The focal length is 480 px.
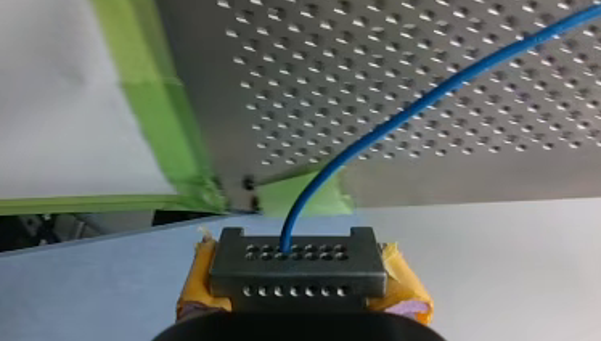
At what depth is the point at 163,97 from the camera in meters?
0.353

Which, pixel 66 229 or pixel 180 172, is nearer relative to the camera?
pixel 180 172

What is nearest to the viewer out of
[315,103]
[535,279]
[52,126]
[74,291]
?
[315,103]

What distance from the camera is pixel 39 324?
501 millimetres

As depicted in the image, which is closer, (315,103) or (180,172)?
(315,103)

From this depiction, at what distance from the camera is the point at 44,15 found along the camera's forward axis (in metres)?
0.308

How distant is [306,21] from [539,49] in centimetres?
15.2

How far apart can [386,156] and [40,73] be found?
265mm

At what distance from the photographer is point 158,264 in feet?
1.561

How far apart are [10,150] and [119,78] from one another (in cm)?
14.3

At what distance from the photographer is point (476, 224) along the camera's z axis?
2.662 feet

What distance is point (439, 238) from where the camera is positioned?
817 mm

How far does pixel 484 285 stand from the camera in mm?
786

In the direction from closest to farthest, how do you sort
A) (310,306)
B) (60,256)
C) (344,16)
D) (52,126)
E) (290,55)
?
1. (310,306)
2. (344,16)
3. (290,55)
4. (52,126)
5. (60,256)

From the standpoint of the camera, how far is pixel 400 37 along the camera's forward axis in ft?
1.028

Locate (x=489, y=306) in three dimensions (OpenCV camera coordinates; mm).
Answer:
(302, 218, 777)

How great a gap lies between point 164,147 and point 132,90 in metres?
0.059

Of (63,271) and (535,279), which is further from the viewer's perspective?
(535,279)

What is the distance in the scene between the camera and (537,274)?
0.778 metres

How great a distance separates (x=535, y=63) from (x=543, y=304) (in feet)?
1.867

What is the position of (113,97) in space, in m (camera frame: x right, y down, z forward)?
(-0.137, -0.053, 0.355)

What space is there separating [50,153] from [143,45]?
15.3 centimetres

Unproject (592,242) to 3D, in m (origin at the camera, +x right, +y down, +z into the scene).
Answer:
(0.458, 0.113, 0.771)
